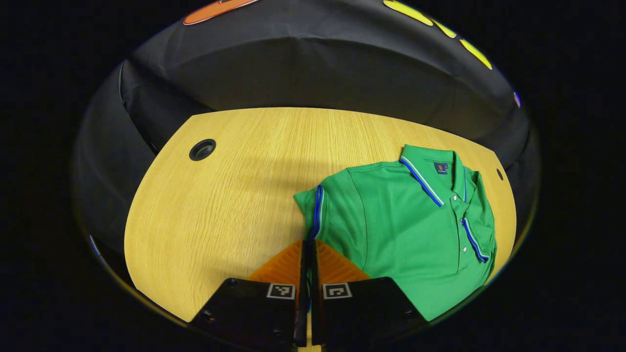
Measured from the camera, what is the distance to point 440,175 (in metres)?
0.200

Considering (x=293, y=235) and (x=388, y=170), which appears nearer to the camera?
(x=293, y=235)

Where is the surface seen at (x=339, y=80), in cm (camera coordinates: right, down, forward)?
(5.1, -20.1, 22.7)

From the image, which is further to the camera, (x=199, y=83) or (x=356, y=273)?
(x=199, y=83)

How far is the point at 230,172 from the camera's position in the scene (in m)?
0.194

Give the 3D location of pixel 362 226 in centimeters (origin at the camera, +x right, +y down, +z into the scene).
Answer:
(5.4, 5.8, 15.5)

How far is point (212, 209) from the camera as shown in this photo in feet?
0.525

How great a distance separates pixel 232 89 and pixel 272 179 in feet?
0.783

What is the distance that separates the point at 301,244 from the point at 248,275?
7.1cm

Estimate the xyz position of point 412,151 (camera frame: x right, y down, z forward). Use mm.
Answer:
(167, -51, 218)

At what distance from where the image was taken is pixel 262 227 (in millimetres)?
154

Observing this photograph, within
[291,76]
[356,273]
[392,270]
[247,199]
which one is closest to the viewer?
[356,273]

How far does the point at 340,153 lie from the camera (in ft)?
0.723

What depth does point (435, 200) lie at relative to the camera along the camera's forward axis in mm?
169

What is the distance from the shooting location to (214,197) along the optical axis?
17.0 cm

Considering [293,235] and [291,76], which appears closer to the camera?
[293,235]

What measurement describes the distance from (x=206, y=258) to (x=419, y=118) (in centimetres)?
47.8

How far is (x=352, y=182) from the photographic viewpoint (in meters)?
0.190

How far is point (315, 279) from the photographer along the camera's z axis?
0.077 metres

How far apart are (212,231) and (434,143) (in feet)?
1.398

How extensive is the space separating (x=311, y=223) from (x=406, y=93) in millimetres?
319

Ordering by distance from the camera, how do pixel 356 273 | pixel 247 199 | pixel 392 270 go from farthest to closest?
1. pixel 247 199
2. pixel 392 270
3. pixel 356 273
